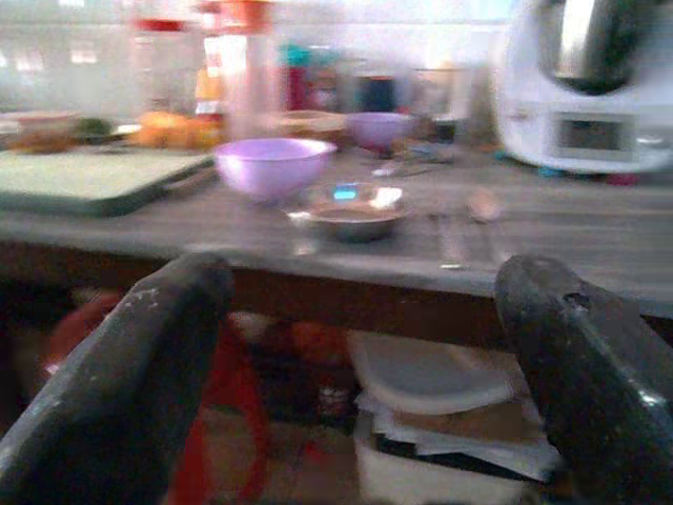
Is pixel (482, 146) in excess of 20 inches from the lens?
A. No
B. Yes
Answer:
B
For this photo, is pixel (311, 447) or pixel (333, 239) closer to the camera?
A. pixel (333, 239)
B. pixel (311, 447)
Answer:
A
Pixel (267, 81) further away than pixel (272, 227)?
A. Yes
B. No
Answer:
A
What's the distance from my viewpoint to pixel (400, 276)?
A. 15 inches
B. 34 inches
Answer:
A
